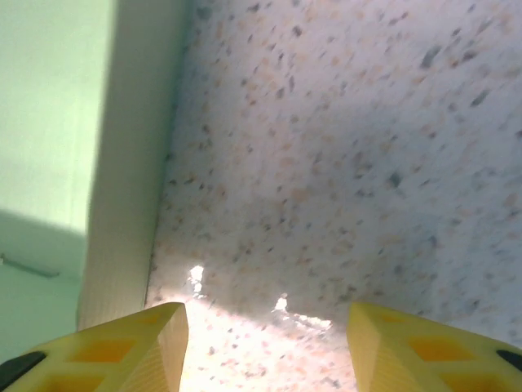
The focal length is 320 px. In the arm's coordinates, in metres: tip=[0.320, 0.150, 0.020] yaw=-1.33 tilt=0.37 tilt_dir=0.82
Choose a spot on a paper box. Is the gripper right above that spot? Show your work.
Paper box: pixel (73, 139)
Going straight down, the gripper lands at: (273, 302)
Offset right in the picture ≈ -0.071 m
Offset up in the picture ≈ 0.052 m
Picture right, in the arm's axes = (cos(yaw), sin(yaw)) = (cos(-1.33), sin(-1.33)) = (0.238, -0.971)
Picture up, in the arm's axes = (-sin(yaw), cos(yaw)) = (0.971, 0.238)
Move = offset right × picture right + offset up × picture up = -0.071 × (0.238, -0.971) + 0.052 × (0.971, 0.238) = (0.034, 0.081) m
New position = tip + move = (0.320, 0.150) + (0.034, 0.081) = (0.354, 0.231) m
Distance to move = √(0.034² + 0.081²) = 0.088 m
Lined up (within 0.02 m)? 0.088 ≥ 0.02, so no
